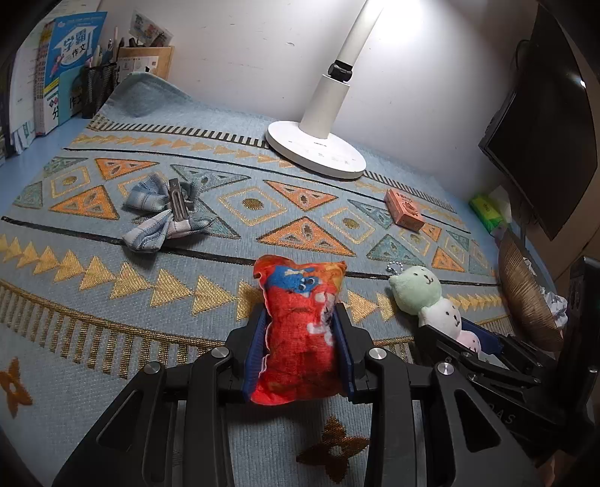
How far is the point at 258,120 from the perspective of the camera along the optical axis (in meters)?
0.34

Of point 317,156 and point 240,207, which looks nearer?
point 240,207

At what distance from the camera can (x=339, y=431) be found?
9.6 centimetres

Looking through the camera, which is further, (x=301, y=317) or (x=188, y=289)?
(x=188, y=289)

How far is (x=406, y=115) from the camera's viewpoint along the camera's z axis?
0.36 meters

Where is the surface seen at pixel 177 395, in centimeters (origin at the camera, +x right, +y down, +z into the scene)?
(-4.2, 5.1, 6.1)

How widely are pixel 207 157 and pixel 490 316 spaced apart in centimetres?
39.9

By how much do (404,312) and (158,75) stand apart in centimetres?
42.5

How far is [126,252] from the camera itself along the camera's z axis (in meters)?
0.12

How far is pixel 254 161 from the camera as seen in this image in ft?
0.80

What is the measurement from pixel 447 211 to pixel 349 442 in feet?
1.45

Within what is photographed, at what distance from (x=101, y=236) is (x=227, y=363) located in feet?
0.43

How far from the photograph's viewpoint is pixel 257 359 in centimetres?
8.2

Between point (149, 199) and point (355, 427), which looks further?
point (149, 199)

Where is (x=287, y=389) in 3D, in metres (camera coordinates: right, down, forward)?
(-0.004, 0.057, 0.083)

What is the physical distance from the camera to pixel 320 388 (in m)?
0.08

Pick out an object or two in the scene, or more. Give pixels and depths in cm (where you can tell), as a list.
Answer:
- pen holder [98,89]
- blue plaid bow clip [168,213]: 13.9 cm
- monitor [543,124]

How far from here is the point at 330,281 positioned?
0.12 meters
